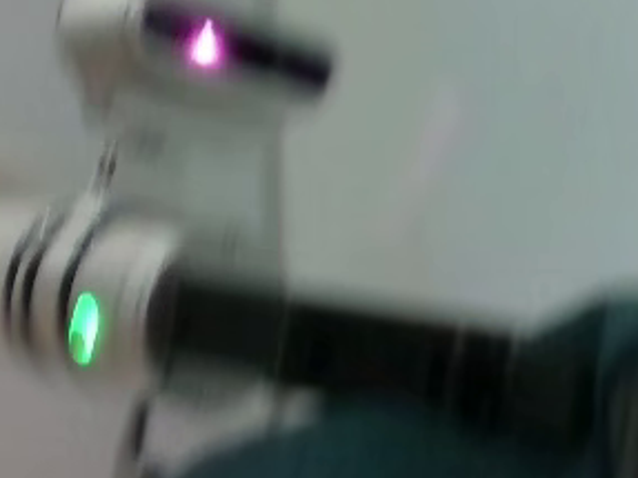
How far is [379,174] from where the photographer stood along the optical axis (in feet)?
4.099

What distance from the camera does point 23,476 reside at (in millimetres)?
1471

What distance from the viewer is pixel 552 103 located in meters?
0.947

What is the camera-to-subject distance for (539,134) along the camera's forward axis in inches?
38.09

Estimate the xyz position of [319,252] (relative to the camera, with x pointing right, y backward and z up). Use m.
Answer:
(0.000, -1.415, -0.014)

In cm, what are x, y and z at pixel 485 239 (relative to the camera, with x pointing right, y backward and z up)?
(13.2, -105.9, 0.0)

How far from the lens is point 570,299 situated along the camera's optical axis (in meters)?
0.949

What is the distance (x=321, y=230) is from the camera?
140.1cm

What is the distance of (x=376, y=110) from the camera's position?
1.235 metres

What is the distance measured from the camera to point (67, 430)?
1.478 meters

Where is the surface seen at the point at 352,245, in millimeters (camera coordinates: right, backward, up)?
(33, -1325, -7)

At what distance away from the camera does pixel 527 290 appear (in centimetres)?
100.2
